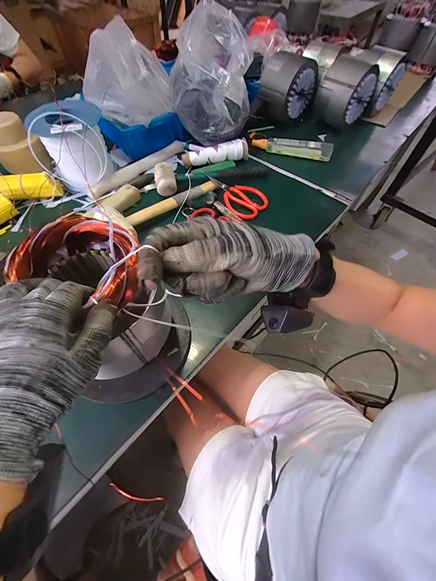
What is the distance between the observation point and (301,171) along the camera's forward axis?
0.66 meters

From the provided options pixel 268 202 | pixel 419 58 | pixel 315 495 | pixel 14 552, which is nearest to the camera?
pixel 14 552

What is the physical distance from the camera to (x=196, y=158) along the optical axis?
2.028ft

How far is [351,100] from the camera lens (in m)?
0.69

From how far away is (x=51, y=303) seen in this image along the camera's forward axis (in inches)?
7.33

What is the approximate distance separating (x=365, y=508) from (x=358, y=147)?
0.85 meters

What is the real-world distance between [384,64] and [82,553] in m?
1.68

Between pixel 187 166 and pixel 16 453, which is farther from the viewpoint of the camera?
pixel 187 166

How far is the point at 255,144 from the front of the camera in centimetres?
67.0

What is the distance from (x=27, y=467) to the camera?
0.15 metres

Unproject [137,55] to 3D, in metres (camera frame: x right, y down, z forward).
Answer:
(-0.162, -0.475, 0.487)

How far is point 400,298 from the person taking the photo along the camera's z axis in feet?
0.96

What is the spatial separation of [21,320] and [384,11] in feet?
7.86

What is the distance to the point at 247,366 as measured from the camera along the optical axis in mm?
578

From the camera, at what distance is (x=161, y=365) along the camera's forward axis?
1.189ft

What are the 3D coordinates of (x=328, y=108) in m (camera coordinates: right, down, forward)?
(0.325, -0.536, 0.712)

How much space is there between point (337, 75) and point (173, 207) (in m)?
0.62

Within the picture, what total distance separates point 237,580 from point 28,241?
21.18 inches

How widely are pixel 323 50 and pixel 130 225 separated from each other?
2.622 feet

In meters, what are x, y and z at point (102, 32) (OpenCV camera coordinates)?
(-0.243, -0.546, 0.510)

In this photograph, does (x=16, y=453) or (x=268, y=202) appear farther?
(x=268, y=202)

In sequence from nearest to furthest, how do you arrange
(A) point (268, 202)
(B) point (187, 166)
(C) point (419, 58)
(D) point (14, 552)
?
(D) point (14, 552)
(A) point (268, 202)
(B) point (187, 166)
(C) point (419, 58)

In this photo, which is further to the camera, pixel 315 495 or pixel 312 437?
pixel 312 437
